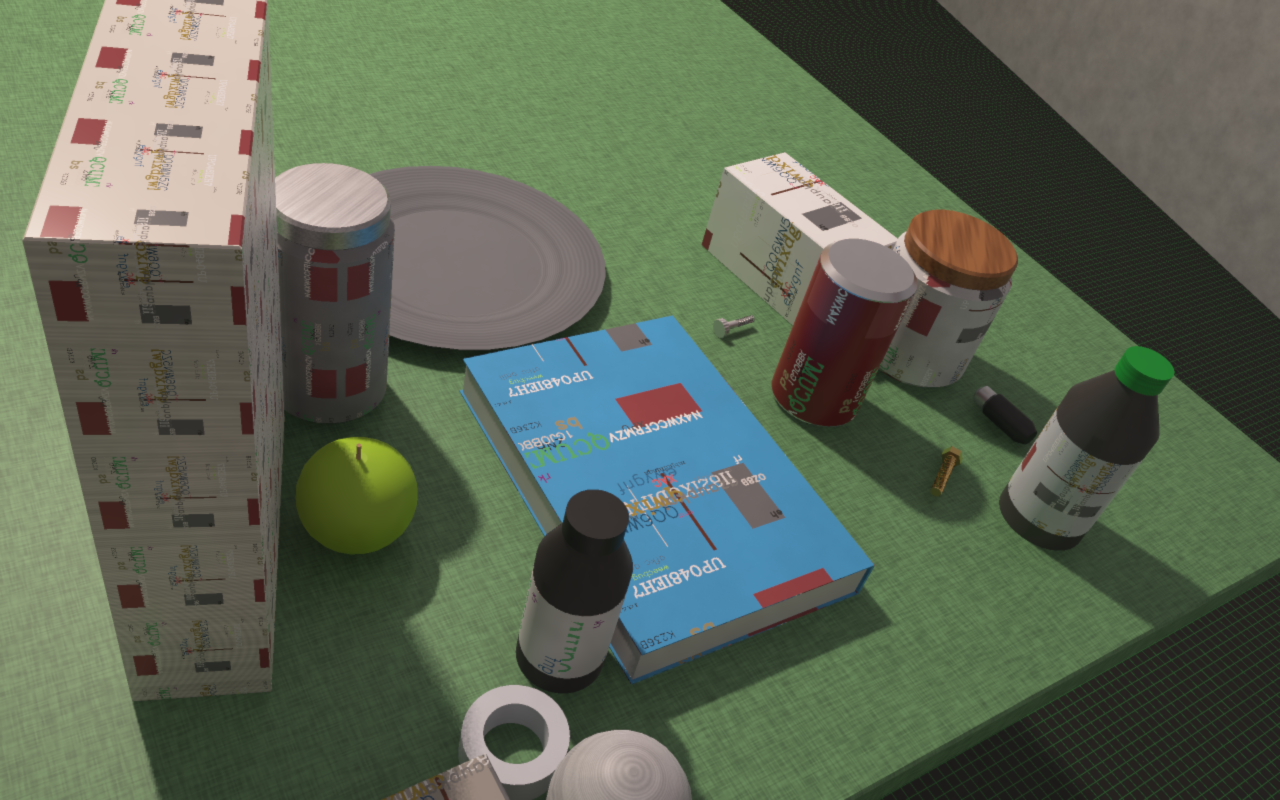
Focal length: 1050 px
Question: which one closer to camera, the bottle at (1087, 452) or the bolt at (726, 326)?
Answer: That would be the bottle.

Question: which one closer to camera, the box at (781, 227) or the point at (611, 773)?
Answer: That would be the point at (611, 773).

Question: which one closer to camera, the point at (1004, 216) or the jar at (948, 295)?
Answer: That would be the jar at (948, 295).

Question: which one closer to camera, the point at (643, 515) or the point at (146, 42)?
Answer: That would be the point at (146, 42).

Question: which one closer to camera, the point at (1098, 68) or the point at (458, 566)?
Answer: That would be the point at (458, 566).

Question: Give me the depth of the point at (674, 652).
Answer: Roughly 56.9cm from the viewpoint.

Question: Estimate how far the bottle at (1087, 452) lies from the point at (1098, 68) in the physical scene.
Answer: Close to 305.9cm.

